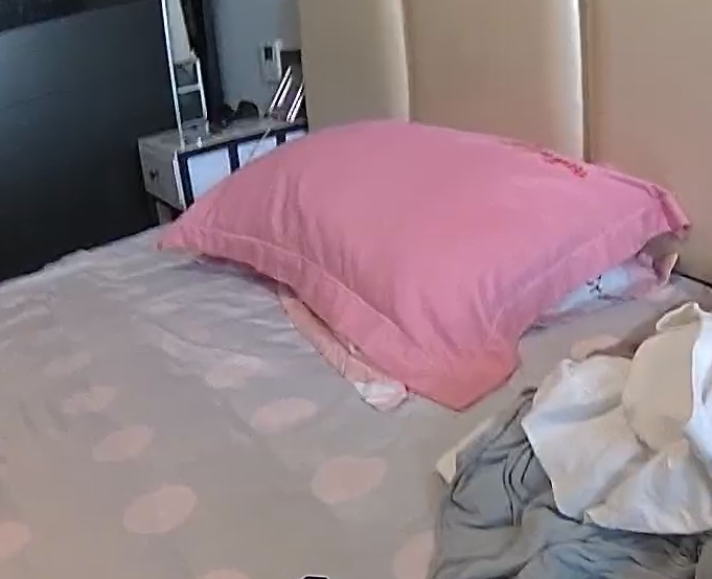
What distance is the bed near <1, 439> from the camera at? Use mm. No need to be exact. 857
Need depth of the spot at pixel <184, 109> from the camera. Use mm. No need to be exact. 2461
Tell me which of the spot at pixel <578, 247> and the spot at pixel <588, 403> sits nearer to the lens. spot at pixel <588, 403>
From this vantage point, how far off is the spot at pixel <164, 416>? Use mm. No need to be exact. 839
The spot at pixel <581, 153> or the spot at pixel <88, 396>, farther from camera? spot at pixel <581, 153>
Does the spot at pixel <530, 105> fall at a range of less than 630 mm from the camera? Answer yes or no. No.
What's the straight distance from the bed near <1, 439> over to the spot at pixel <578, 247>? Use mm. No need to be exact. 717
